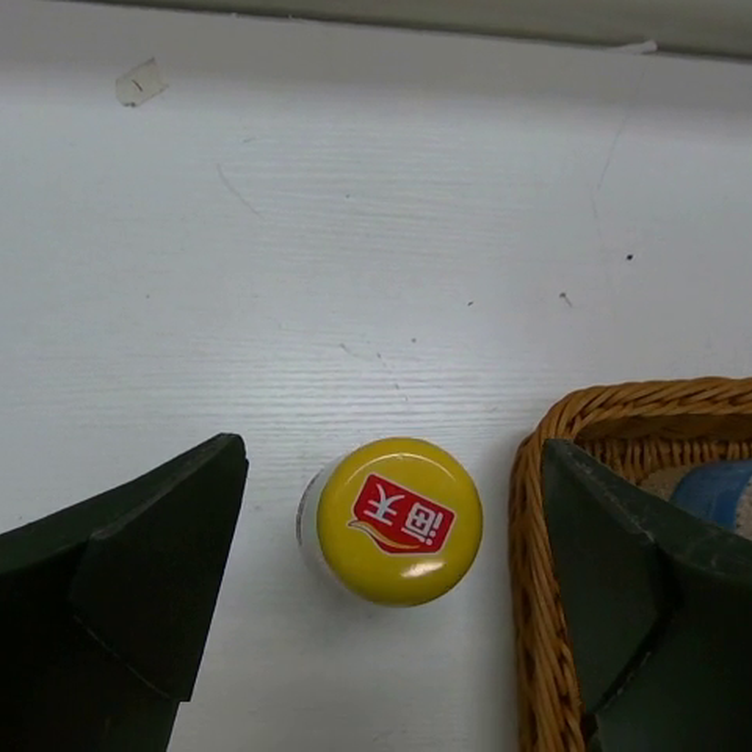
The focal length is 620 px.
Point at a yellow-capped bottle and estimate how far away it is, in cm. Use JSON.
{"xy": [389, 517], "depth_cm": 11.9}
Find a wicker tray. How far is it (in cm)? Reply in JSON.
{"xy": [647, 426], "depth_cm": 29.3}
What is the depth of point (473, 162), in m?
0.355
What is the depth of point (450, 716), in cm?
28.5
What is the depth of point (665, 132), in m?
0.377
